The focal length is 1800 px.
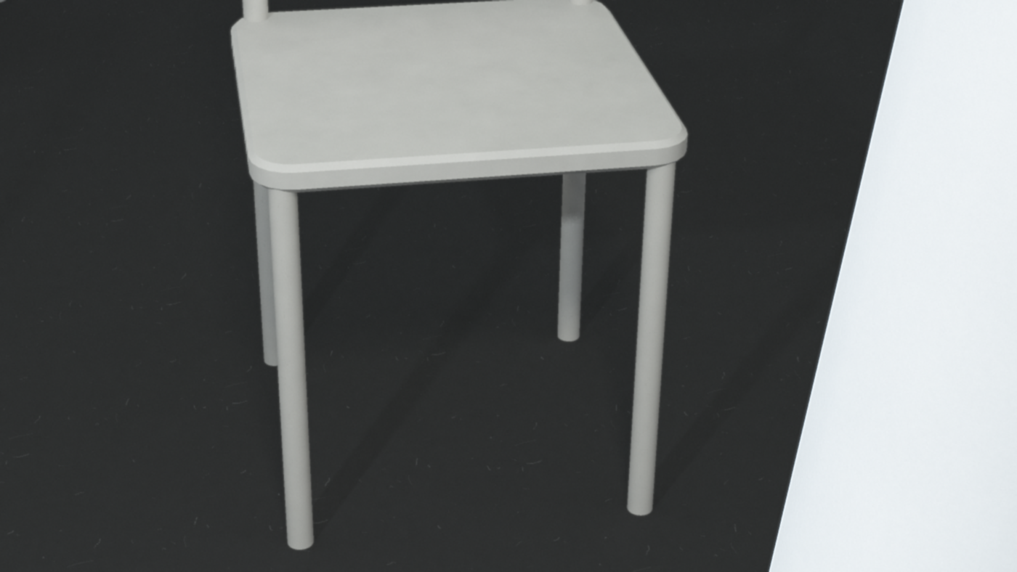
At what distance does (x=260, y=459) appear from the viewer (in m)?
2.096

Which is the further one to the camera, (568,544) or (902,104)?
(568,544)

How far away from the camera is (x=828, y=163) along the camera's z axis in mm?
2818

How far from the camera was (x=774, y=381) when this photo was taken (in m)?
2.262

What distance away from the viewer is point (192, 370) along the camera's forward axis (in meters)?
2.263

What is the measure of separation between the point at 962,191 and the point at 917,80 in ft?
0.048

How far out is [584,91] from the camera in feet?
6.202

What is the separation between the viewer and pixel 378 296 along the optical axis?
2.433 metres

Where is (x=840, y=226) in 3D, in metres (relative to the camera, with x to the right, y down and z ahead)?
(0.484, -0.087, 2.634)

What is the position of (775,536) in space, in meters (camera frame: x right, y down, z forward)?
(0.293, 0.276, 1.984)

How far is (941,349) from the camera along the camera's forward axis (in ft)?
0.706

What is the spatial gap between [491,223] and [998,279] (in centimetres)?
242.2

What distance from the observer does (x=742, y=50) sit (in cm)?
322.3

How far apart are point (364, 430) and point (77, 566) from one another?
39.0 centimetres

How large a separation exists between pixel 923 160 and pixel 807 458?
0.055 metres

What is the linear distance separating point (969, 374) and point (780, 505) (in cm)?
185.3

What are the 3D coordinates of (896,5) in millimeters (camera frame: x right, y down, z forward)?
(739, -534, 3434)

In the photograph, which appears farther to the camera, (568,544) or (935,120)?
(568,544)

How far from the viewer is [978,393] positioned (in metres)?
0.214

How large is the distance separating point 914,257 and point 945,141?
0.016 metres
